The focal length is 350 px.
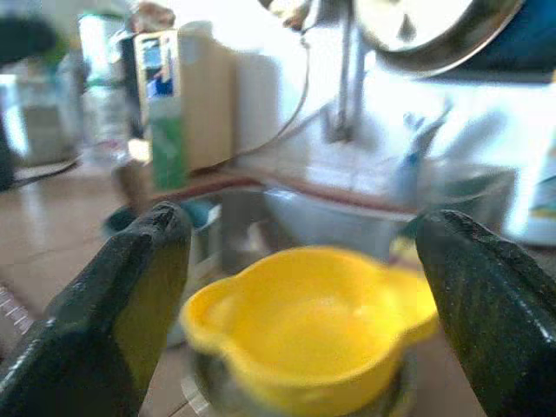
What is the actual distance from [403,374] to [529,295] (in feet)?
0.559

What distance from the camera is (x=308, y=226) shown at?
68.4 centimetres

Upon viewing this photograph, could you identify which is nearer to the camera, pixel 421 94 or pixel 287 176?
pixel 421 94

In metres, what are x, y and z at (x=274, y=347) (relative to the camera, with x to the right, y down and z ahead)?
(-0.003, 0.093, 0.223)

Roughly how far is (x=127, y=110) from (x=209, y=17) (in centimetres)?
31.3

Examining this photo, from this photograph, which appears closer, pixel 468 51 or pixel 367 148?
pixel 468 51

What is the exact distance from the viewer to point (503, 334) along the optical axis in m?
0.065

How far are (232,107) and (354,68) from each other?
0.309m

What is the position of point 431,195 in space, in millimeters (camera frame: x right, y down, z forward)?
(219, -10, 504)

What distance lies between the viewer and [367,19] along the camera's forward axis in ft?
1.861

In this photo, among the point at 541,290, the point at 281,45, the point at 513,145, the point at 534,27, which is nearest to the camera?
the point at 541,290

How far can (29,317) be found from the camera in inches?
11.93

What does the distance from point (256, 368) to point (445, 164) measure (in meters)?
0.425

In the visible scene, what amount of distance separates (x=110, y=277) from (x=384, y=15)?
0.602 m

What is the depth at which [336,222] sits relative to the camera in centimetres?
64.3

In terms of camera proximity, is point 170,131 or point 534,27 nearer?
point 534,27

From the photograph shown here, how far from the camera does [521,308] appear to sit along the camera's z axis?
60 millimetres

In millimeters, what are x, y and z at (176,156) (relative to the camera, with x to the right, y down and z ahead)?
(-193, -87, 657)

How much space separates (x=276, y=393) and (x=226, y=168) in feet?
2.304

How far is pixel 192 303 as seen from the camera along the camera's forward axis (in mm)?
214

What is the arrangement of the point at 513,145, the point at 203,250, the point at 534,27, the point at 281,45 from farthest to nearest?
the point at 281,45 → the point at 513,145 → the point at 534,27 → the point at 203,250

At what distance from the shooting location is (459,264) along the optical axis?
7.8 cm

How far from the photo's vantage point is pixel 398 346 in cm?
17.7
